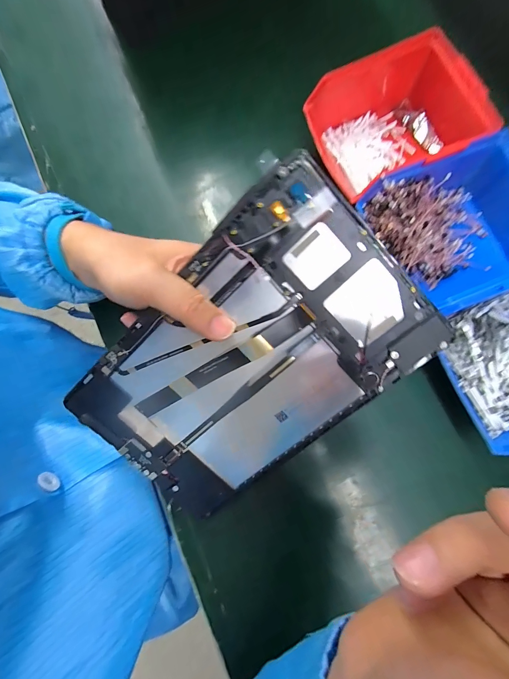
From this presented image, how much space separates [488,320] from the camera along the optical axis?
0.29 metres

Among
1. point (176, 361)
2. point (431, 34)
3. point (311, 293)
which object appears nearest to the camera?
point (311, 293)

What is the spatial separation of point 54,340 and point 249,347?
8.67 inches

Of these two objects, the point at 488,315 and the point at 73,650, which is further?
the point at 488,315

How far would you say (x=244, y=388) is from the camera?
22.2cm

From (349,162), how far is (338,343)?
227 millimetres

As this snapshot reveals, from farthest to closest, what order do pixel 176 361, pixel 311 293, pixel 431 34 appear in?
pixel 431 34, pixel 176 361, pixel 311 293

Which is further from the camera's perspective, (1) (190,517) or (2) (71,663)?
(1) (190,517)

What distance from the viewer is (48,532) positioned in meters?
0.26

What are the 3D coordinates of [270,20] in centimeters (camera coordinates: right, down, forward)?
(5.8, -112.5, 110.7)

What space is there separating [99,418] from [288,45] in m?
1.53

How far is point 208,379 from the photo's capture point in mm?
226

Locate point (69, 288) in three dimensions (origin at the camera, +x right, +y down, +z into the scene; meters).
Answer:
(-0.154, -0.042, 0.261)

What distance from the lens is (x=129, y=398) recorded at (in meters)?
0.24

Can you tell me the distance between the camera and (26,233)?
0.23 metres

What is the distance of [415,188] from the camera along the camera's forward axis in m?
0.28

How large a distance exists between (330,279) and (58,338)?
277mm

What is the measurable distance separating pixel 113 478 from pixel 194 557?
11.3cm

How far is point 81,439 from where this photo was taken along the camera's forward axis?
1.051 ft

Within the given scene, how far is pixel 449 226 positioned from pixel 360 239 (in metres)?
0.19

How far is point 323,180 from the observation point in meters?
0.18

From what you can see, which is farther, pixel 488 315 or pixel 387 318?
pixel 488 315

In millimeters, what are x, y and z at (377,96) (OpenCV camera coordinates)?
(134, -267, 344)
